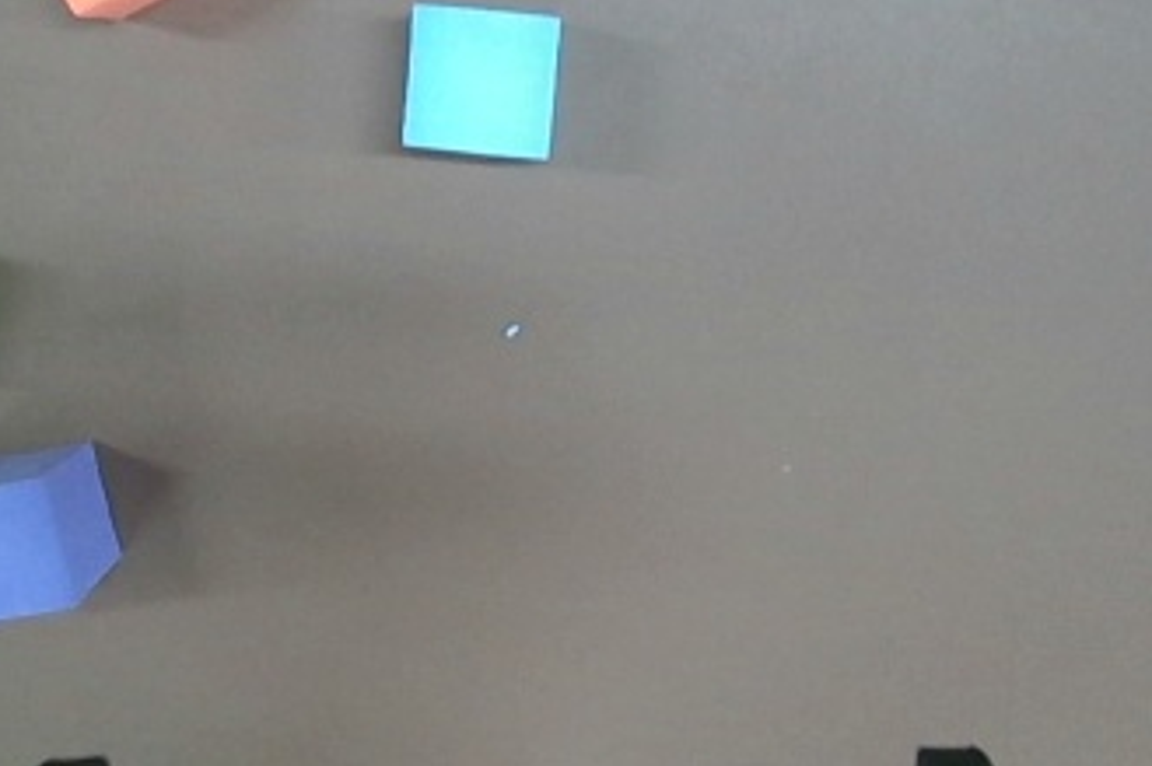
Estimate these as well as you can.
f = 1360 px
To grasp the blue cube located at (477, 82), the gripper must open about 2.3 inches.
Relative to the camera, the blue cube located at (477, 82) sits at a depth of 21.9 inches.
